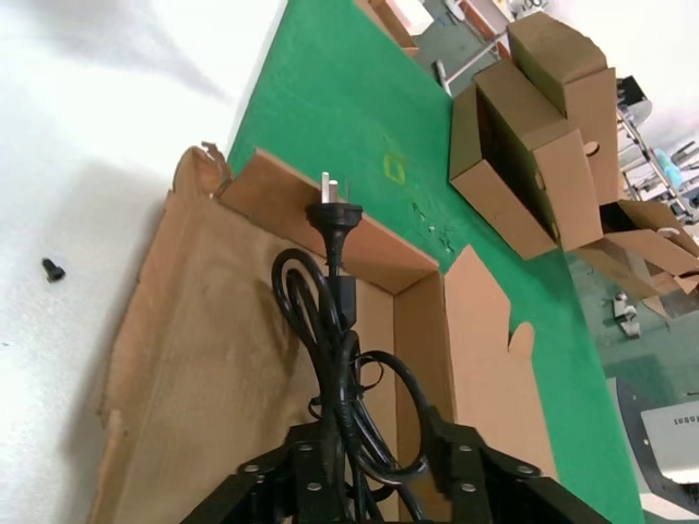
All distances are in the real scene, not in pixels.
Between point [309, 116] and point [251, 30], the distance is 11.2 cm.
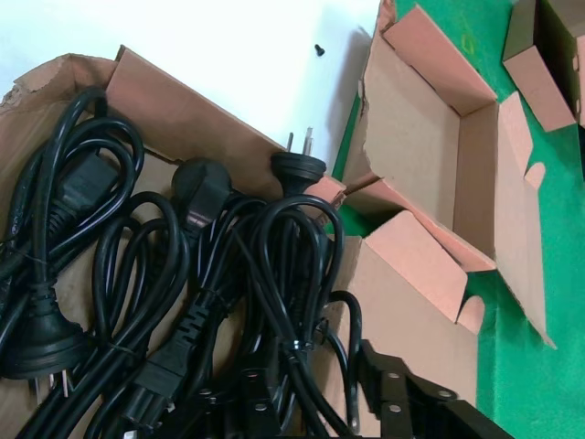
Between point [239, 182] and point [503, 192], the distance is 34.5 cm.
